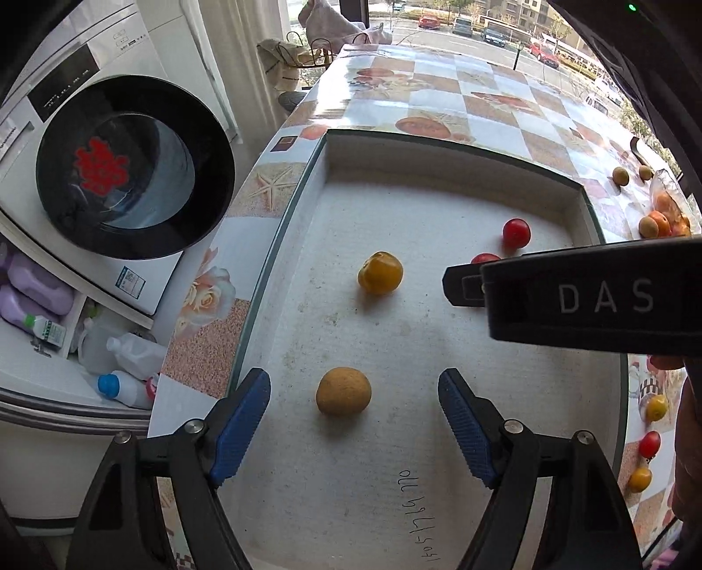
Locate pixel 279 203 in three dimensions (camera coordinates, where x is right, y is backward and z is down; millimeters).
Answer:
(-56, -189, -73)

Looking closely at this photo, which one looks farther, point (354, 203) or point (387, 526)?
point (354, 203)

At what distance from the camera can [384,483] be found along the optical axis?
0.111 meters

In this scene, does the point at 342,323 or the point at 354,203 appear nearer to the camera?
the point at 342,323

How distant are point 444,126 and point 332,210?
0.523 ft

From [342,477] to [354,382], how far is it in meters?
0.053

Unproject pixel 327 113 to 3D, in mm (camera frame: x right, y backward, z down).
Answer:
(-27, -238, -198)

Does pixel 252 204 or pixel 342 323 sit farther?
pixel 252 204

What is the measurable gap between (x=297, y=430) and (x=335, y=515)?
0.168ft

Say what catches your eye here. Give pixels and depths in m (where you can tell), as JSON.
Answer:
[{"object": "tan fruit", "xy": [343, 391], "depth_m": 0.111}, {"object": "white washing machine", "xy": [132, 167]}, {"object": "orange-yellow fruit", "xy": [381, 272], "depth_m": 0.135}]

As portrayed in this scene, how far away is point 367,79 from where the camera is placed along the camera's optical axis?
274 millimetres

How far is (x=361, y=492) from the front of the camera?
4.35 inches

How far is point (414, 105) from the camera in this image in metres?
0.238

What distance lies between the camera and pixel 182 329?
15.6cm

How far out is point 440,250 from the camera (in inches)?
6.30

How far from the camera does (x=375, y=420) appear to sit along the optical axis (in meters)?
0.125

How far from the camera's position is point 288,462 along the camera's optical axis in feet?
0.390

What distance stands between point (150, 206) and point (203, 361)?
66.1 cm
